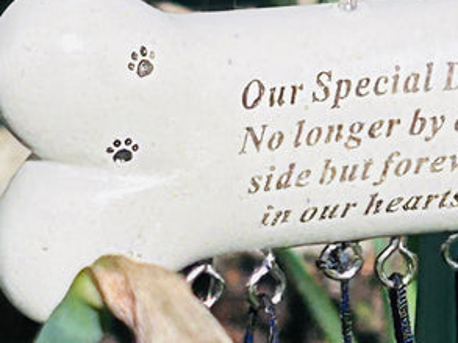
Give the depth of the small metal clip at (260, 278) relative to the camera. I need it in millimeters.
Approximately 404 mm.
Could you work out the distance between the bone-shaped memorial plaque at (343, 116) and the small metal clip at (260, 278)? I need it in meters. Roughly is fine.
Approximately 0.04 m.
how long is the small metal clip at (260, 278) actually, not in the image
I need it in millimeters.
Approximately 10 mm.
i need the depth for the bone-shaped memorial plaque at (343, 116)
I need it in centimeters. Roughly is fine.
Approximately 38 cm.
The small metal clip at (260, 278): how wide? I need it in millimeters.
Approximately 7 mm.
